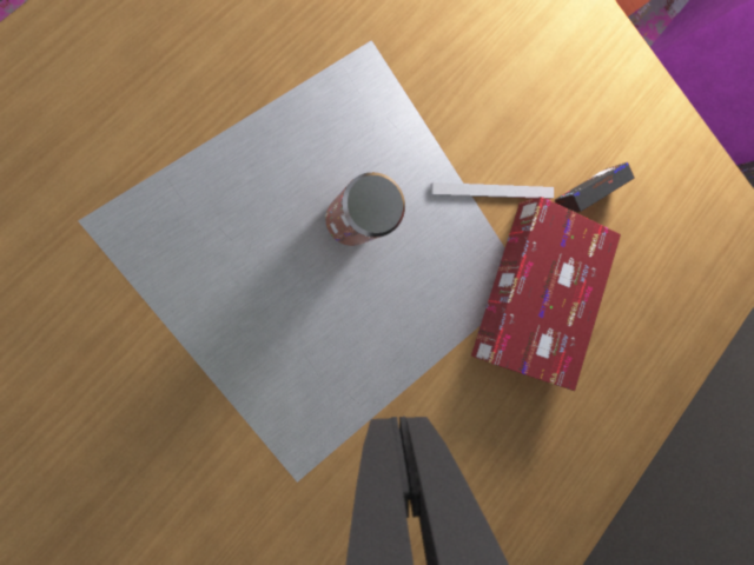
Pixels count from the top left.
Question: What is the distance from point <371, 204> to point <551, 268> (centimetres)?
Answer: 28 cm

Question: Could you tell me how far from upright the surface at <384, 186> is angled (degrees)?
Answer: 89°

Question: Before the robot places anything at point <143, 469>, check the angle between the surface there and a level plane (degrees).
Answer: 0°

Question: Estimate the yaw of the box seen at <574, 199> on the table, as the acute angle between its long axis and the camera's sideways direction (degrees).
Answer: 29°

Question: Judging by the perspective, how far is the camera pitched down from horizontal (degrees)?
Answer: 75°

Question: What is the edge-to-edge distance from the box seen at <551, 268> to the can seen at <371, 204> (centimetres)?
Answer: 19 cm

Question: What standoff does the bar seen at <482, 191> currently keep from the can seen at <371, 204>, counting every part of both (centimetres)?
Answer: 8 cm

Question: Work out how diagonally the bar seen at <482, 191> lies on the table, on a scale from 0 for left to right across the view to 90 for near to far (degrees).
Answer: 1°

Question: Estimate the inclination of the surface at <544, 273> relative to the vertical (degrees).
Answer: 90°

